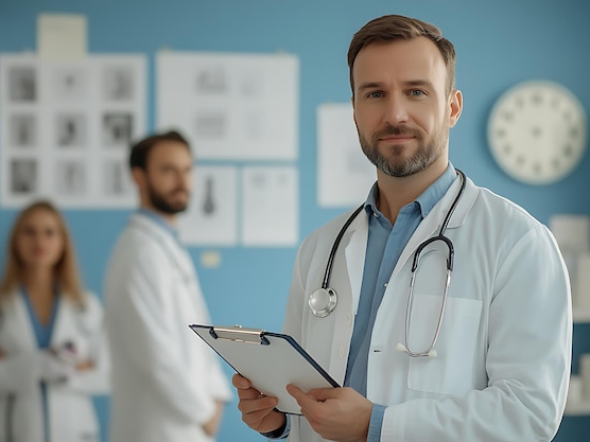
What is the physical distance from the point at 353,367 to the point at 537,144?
3016 mm

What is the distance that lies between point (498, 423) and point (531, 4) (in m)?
3.35

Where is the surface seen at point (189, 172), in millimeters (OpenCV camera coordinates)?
(-449, -208, 3693)

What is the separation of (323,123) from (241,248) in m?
0.71

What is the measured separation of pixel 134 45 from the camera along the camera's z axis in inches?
160

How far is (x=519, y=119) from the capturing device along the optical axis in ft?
14.1

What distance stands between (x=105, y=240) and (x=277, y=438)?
8.19ft

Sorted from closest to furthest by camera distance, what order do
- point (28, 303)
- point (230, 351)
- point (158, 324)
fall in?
point (230, 351), point (158, 324), point (28, 303)

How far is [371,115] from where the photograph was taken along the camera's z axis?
60.6 inches

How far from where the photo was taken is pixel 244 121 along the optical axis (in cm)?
415

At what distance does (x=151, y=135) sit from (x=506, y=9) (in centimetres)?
185

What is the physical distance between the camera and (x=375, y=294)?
1588 millimetres

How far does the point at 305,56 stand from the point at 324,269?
2595 millimetres

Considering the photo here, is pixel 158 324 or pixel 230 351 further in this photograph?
pixel 158 324

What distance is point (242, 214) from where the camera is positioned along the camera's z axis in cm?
414

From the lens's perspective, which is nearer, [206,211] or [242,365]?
[242,365]

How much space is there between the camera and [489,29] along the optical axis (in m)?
4.28

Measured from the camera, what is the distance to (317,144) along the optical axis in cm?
417

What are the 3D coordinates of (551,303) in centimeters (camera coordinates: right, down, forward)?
(42, 14, 142)

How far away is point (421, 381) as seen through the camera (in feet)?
4.83

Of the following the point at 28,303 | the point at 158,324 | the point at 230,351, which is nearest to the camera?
the point at 230,351

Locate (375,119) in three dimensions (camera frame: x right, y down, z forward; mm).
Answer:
(141, -180, 1532)
